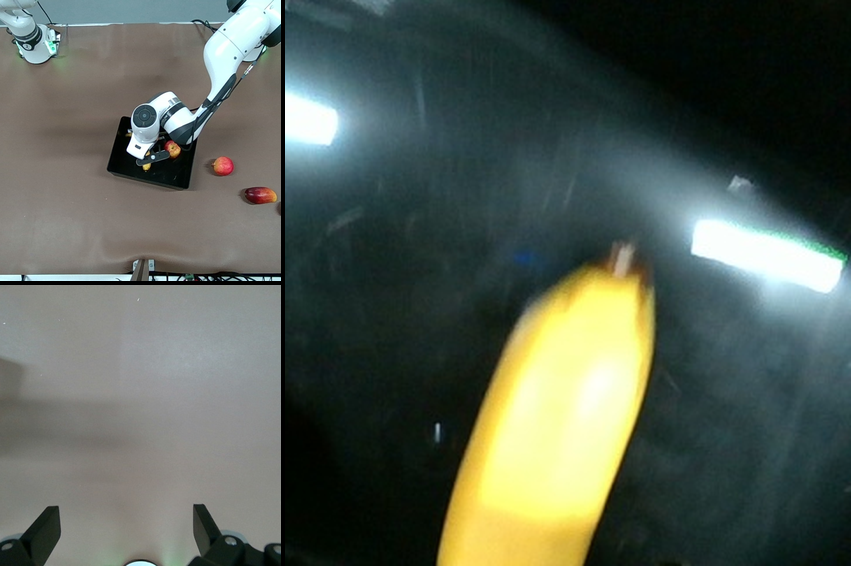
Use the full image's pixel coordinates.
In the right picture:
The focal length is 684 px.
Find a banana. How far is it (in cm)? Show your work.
Location: (538, 498)
Endpoints: (452, 493), (599, 516)
Size in the image = sqrt((599 - 452)^2 + (516 - 493)^2) = 149 px
Real size ≈ 3.4 cm
Distance from the camera = focal length * real size / size in the image = 684 * 3.4 / 149 = 15.6 cm
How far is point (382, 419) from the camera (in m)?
0.190
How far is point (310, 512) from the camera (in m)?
0.194
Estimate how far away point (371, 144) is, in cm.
17.9
